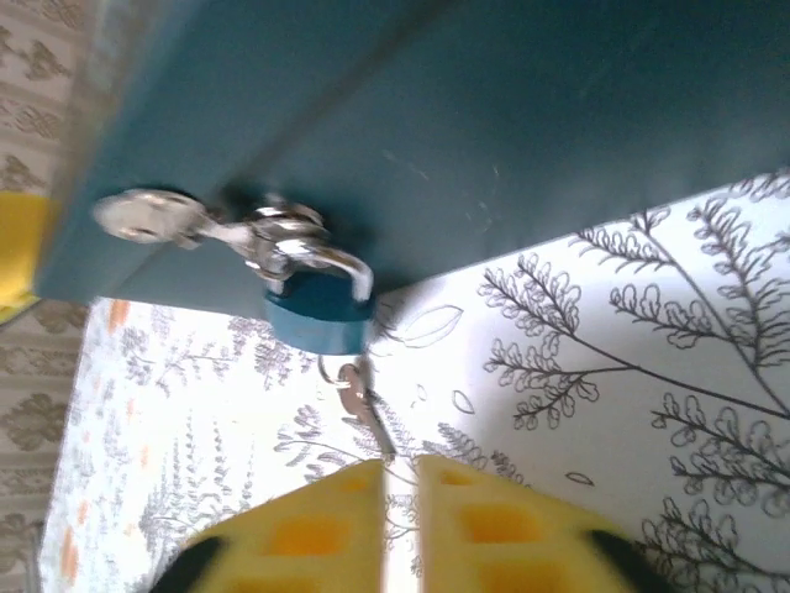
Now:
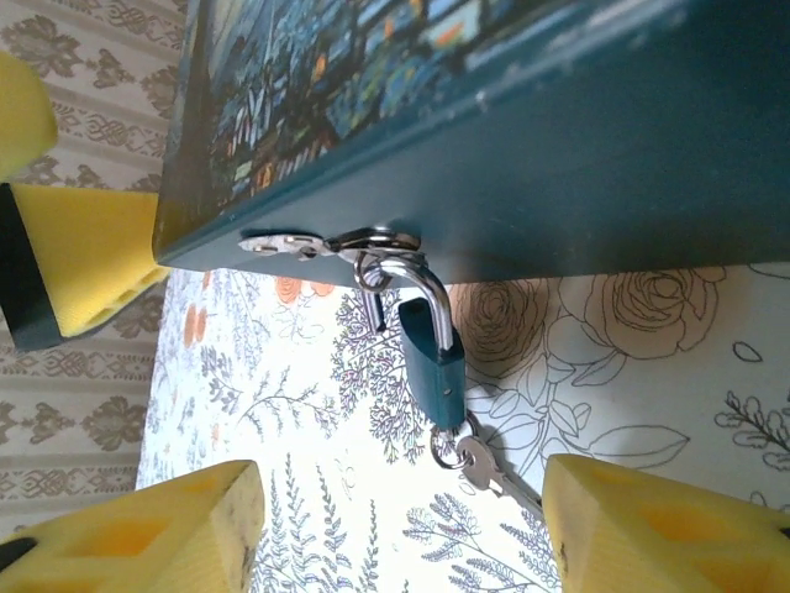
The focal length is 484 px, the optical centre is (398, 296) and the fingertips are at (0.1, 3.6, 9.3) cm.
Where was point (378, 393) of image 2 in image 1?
[263, 332]
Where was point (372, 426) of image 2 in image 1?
[256, 363]
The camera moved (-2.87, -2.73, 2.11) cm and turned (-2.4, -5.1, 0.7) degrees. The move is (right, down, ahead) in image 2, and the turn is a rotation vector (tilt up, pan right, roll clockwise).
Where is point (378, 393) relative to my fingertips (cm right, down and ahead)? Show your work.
In image 1: (263, 332)
Lens distortion: small
Corrected for the turn = (263, 332) rotated by (2.4, 5.1, -0.7) degrees = (309, 312)
Shift in y = 312 - 393 = -81 px
Pixels from centre = 312 - 296 = 16 px
Depth = (focal length × move down - pixels from centre × move ahead) / shift = (484 × (-2.73) - 16 × 2.11) / (-81) = (-1321.32 - 33.76) / (-81) = -1355.08 / (-81) = 16.7 cm
Right of the camera = (x - centre x) × depth / focal length = (378 - 398) × 16.7 / 484 = -0.7 cm
Down from the camera = (y - centre y) × depth / focal length = (393 - 296) × 16.7 / 484 = 3.3 cm
From the fingertips = (right, down, depth) - fingertips = (-0.7, 3.3, 16.7) - (0.1, 3.6, 9.3) = (-0.8, -0.3, 7.4) cm
Would closing now pinch that exact spot? no
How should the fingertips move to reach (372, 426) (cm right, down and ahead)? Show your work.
In image 1: (256, 363)
Lens distortion: small
Corrected for the turn = (256, 363) rotated by (2.4, 5.1, -0.7) degrees = (303, 343)
Shift in y = 343 - 426 = -83 px
Pixels from centre = 343 - 296 = 47 px
Depth = (focal length × move down - pixels from centre × move ahead) / shift = (484 × (-2.73) - 47 × 2.11) / (-83) = (-1321.32 - 99.17) / (-83) = -1420.49 / (-83) = 17.1 cm
Right of the camera = (x - centre x) × depth / focal length = (372 - 398) × 17.1 / 484 = -0.9 cm
Down from the camera = (y - centre y) × depth / focal length = (426 - 296) × 17.1 / 484 = 4.6 cm
From the fingertips = (right, down, depth) - fingertips = (-0.9, 4.6, 17.1) - (0.1, 3.6, 9.3) = (-1.0, 1.0, 7.8) cm
Would closing now pinch that exact spot? no
